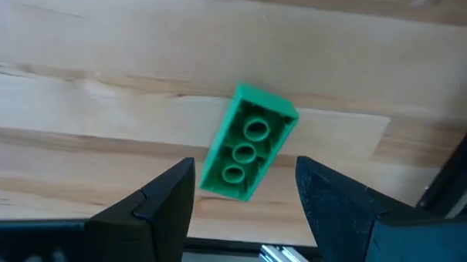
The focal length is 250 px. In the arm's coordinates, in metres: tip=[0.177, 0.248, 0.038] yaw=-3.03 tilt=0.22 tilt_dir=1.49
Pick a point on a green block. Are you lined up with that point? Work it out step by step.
Green block: at (262, 116)
Where the gripper would land: (247, 129)
Error right in the picture ≈ 0.007 m
Error up in the picture ≈ 0.006 m
Picture right, in the arm's axes = (cos(yaw), sin(yaw)) = (cos(-3.03), sin(-3.03)) = (-0.994, -0.111)
Picture up, in the arm's axes = (-sin(yaw), cos(yaw)) = (0.111, -0.994)
Move = error right × picture right + error up × picture up = 0.007 × (-0.994, -0.111) + 0.006 × (0.111, -0.994) = (-0.006, -0.007) m
New position = tip + move = (0.177, 0.248) + (-0.006, -0.007) = (0.171, 0.241) m
Distance to move = √((-0.006)² + (-0.007)²) = 0.009 m
Lined up (within 0.02 m)? 0.009 < 0.02, so yes
